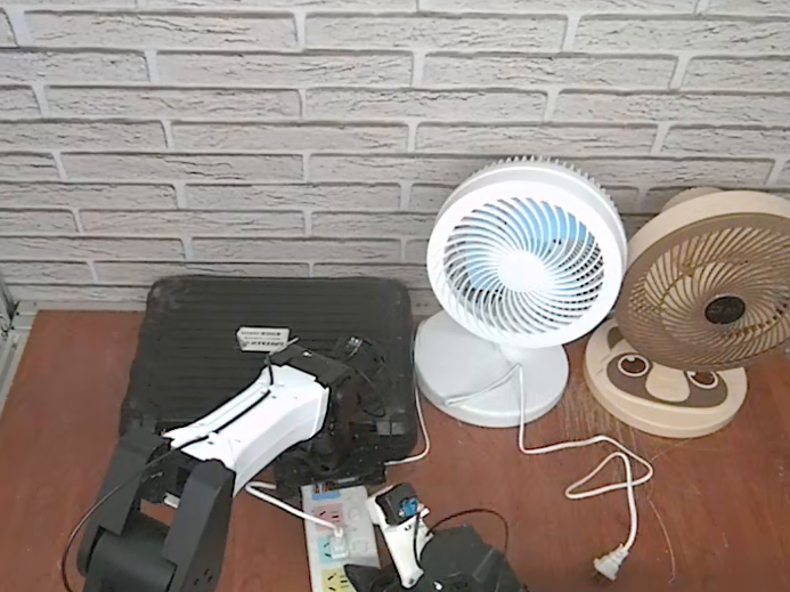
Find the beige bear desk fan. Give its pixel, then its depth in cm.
(718, 285), 92.0 cm
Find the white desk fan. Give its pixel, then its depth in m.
(522, 274), 0.937 m
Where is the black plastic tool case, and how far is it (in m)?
(198, 337), 1.088 m
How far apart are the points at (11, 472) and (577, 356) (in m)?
0.78
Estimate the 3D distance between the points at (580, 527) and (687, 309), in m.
0.29
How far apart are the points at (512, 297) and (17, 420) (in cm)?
67.1
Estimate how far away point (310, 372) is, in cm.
75.9
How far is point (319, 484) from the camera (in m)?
0.92
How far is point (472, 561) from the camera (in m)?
0.68
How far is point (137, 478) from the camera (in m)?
0.60
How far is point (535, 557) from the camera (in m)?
0.98
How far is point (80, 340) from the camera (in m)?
1.21
